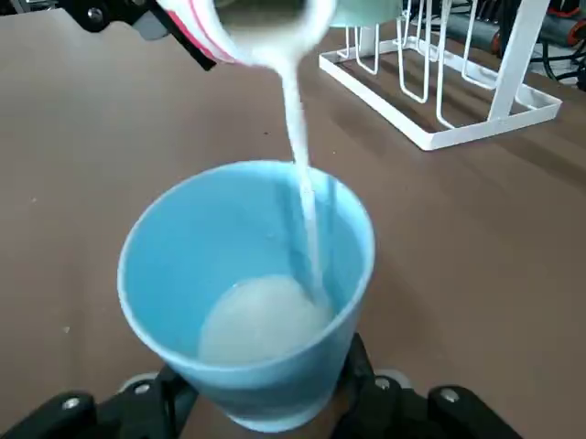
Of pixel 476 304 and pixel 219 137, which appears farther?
pixel 219 137

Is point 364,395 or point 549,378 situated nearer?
point 364,395

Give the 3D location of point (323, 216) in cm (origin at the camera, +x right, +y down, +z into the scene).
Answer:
(1.1, -0.2, 12.9)

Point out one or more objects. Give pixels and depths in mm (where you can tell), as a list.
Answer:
- cup [188, 266]: 133 mm
- thin stream [298, 137]

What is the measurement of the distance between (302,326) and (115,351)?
0.308 ft

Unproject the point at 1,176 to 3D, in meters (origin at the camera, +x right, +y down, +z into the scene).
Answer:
(-0.250, -0.038, 0.300)

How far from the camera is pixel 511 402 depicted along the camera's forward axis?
0.458 feet

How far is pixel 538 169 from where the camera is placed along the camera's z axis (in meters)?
0.250

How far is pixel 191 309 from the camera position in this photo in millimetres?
139

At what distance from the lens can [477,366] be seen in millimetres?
151

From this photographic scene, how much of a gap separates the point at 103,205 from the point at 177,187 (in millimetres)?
172

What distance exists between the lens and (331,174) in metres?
0.266

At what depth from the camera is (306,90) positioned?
388 millimetres

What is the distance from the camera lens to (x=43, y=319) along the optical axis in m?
0.187

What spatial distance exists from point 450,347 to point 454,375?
0.51 inches

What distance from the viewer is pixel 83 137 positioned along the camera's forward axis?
0.343m

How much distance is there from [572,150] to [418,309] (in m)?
0.198
